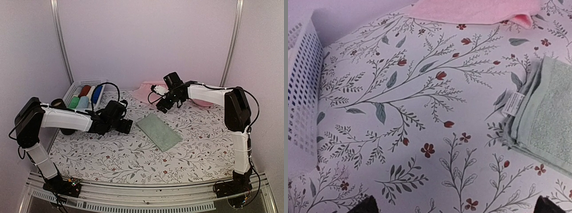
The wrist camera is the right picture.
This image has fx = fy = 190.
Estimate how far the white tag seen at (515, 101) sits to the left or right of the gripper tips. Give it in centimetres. right: 7.2 centimeters
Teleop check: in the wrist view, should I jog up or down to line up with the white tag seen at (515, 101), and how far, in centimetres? up: 0.6 centimeters
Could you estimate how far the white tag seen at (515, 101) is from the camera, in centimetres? 22.1 centimeters
